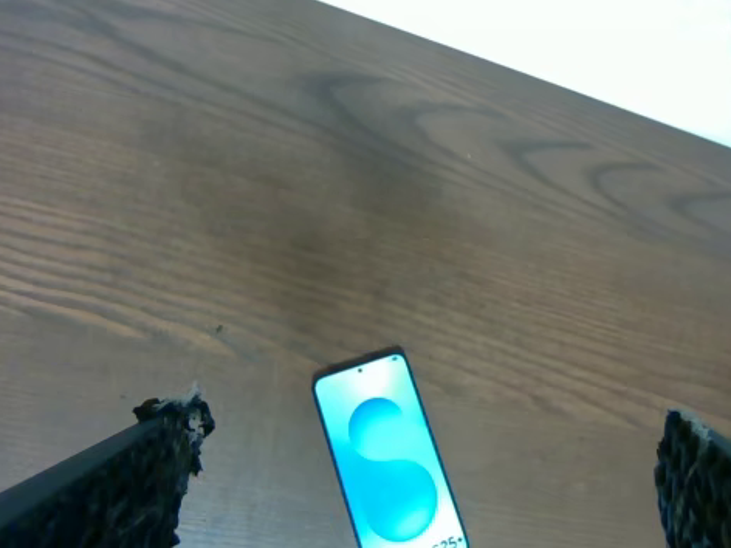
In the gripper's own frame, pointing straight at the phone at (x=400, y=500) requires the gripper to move down.
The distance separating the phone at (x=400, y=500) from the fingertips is 29.9 centimetres.
